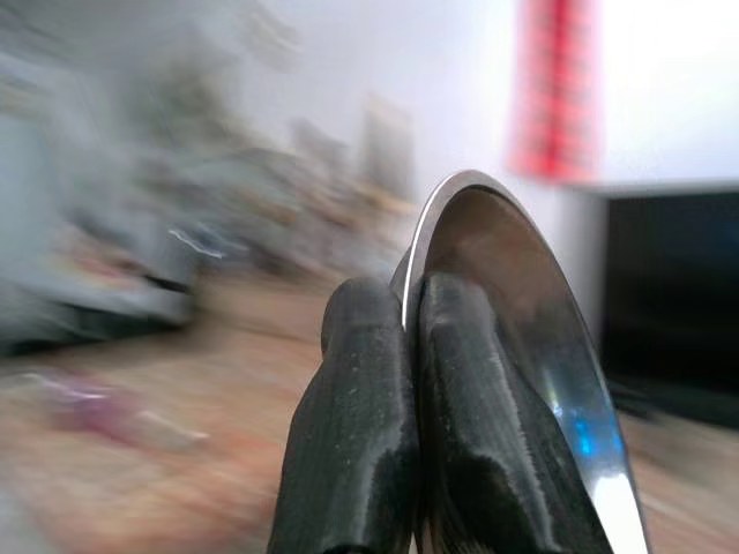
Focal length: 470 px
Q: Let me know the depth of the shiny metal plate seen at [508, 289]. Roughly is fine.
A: 20 cm.
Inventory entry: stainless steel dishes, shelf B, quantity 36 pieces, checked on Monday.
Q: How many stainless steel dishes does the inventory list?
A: The inventory lists 36 pieces.
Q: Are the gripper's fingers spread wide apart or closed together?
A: They are closed together, with the metal rim held between them.
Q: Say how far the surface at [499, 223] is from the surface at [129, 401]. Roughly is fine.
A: 92 cm.
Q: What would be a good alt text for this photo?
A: Black gripper fingers hold a shiny metal dish-like object by its rim against a blurred, cluttered room.
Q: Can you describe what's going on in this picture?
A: Two dark gripper fingers are pinching the rim of a shiny, round-edged metal object in the foreground. Behind it, the room is smeared by motion blur, with a cluttered area on the left, a pale wall with a red hanging shape, and a large black rectangle on the right.
